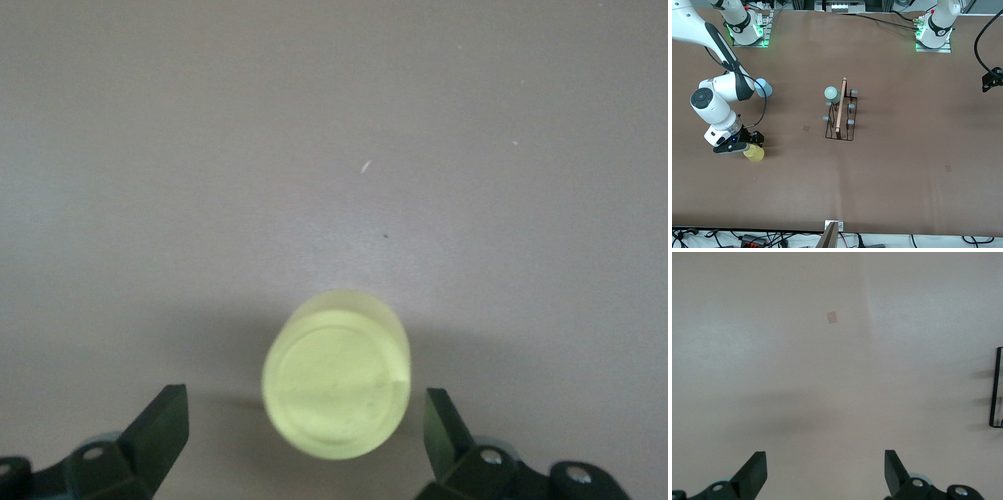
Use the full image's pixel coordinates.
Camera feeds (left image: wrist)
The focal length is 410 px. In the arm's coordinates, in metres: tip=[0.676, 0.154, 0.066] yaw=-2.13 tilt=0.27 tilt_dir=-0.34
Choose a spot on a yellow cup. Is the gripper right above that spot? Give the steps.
Yellow cup: at (336, 375)
Going straight down, the gripper lands at: (310, 398)
Offset right in the image ≈ 0.011 m
Offset up in the image ≈ 0.012 m
Image right, in the arm's axes = (cos(yaw), sin(yaw)) = (cos(-2.13), sin(-2.13)) = (-0.531, -0.848)
Image up, in the arm's axes = (-sin(yaw), cos(yaw)) = (0.848, -0.531)
Move = offset right * image right + offset up * image up = 0.011 * (-0.531, -0.848) + 0.012 * (0.848, -0.531) = (0.004, -0.016) m
Goal = tip + move = (0.676, 0.154) + (0.004, -0.016) = (0.680, 0.138) m
Distance to move = sqrt(0.004^2 + (-0.016)^2) = 0.016 m
Lined up (within 0.02 m)? 0.016 < 0.02, so yes
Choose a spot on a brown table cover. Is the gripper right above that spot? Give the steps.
Brown table cover: at (334, 124)
Going straight down, the gripper lands at: (310, 398)
Offset right in the image ≈ 0.008 m
Offset up in the image ≈ 0.149 m
Image right, in the arm's axes = (cos(yaw), sin(yaw)) = (cos(-2.13), sin(-2.13)) = (-0.531, -0.848)
Image up, in the arm's axes = (-sin(yaw), cos(yaw)) = (0.848, -0.531)
Move = offset right * image right + offset up * image up = 0.008 * (-0.531, -0.848) + 0.149 * (0.848, -0.531) = (0.122, -0.086) m
Goal = tip + move = (0.676, 0.154) + (0.122, -0.086) = (0.798, 0.068) m
Distance to move = sqrt(0.122^2 + (-0.086)^2) = 0.149 m
Lined up (within 0.02 m)? 0.149 >= 0.02, so no
